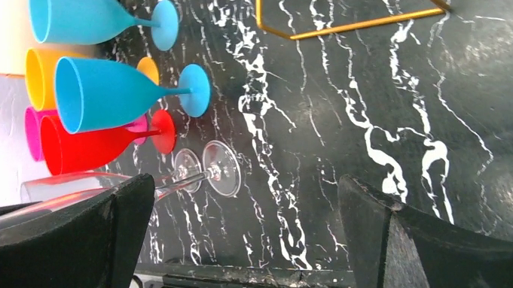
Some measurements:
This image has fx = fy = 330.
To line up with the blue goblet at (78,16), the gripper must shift left.
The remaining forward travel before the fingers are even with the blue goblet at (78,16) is 27 cm.
